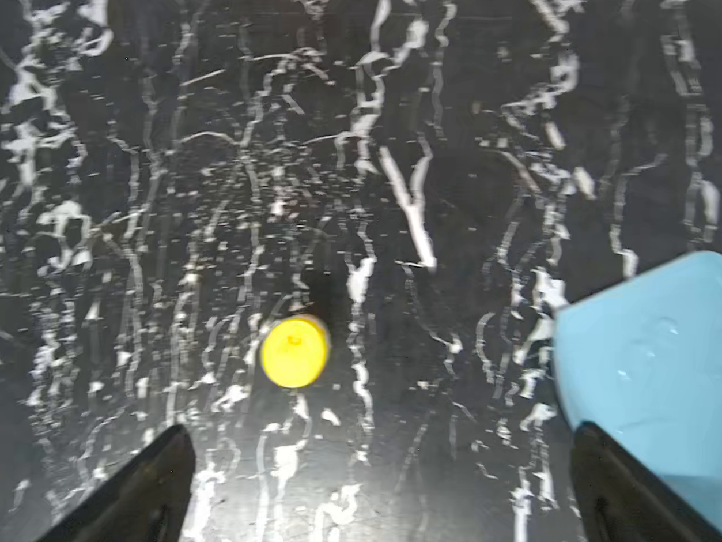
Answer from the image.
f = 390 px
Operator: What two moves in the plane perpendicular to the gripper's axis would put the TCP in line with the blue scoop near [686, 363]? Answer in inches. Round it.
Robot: right by 7 in / down by 4 in
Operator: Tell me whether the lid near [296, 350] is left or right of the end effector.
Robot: left
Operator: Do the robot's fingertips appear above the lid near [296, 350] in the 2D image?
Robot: no
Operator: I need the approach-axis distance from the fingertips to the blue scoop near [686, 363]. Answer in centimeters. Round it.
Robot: 12 cm
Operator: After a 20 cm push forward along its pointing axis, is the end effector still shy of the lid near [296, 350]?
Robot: no
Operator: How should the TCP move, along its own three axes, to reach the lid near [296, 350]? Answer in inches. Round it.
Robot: left by 2 in / down by 2 in / forward by 4 in
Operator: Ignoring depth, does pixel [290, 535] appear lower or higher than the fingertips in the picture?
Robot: lower
